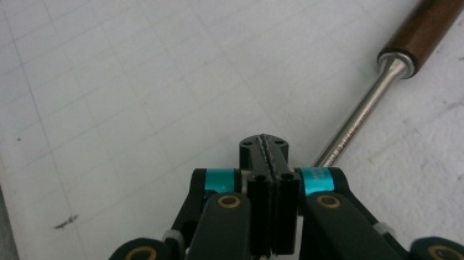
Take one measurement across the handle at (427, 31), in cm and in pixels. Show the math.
Physical size ≈ 1.7 cm
Edges: (408, 17), (440, 41)
Size in pixels = √((440 − 408)² + (41 − 17)²) = 40 px
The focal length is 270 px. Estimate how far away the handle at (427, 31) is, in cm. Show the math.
Depth = focal length × physical size / size in pixels = 270 × 1.7 / 40 = 11.5 cm
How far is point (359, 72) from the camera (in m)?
0.124
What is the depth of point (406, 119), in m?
0.114
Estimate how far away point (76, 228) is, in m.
0.114
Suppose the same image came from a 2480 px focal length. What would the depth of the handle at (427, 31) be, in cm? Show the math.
Depth = focal length × physical size / size in pixels = 2480 × 1.7 / 40 = 105.4 cm
